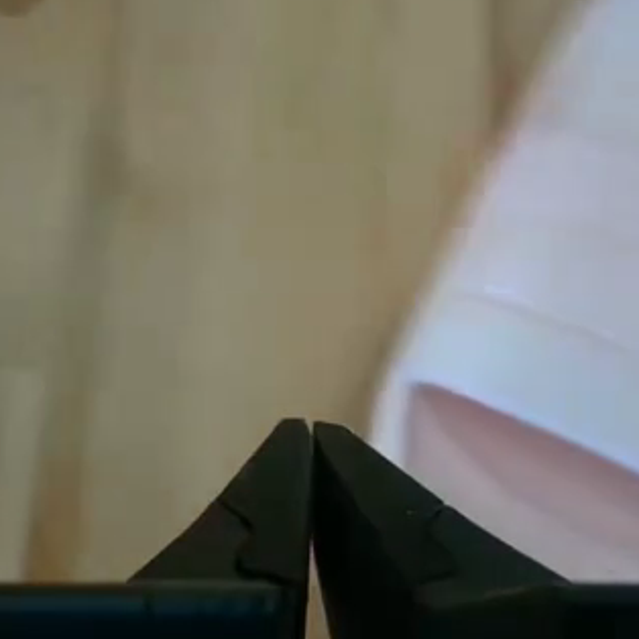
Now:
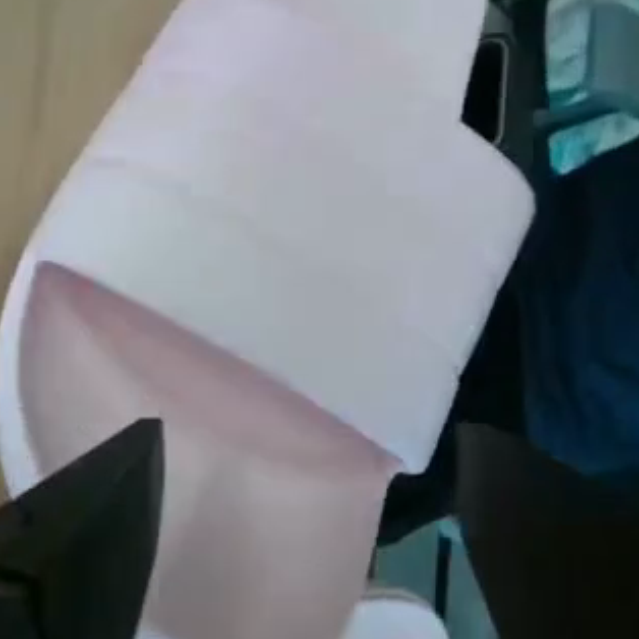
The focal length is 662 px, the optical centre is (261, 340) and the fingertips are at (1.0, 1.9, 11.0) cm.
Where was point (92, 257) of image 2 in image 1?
[459, 375]
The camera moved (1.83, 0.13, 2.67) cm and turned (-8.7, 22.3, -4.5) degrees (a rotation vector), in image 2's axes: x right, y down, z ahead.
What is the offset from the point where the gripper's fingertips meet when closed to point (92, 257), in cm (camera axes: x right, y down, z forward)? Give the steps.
Match in image 1: (459, 375)
Lens distortion: small
With the camera's turn undone = (459, 375) rotated by (8.7, -22.3, 4.5) degrees = (196, 279)
Parallax in x = 196 - 92 = 104 px
Pixels from centre = 196 - 261 = -65 px
Depth = (focal length × move right - pixels from centre × move ahead) / parallax = (662 × 1.83 - (-65) × 2.67) / 104 = (1211.46 - (-173.55)) / 104 = 1385.01 / 104 = 13.3 cm
Right of the camera = (x - centre x) × depth / focal length = (92 - 261) × 13.3 / 662 = -3.4 cm
Down from the camera = (y - centre y) × depth / focal length = (257 - 340) × 13.3 / 662 = -1.7 cm
From the fingertips = (right, down, depth) - fingertips = (-3.4, -1.7, 13.3) - (1.0, 1.9, 11.0) = (-4.4, -3.6, 2.3) cm
Between the fingers? no
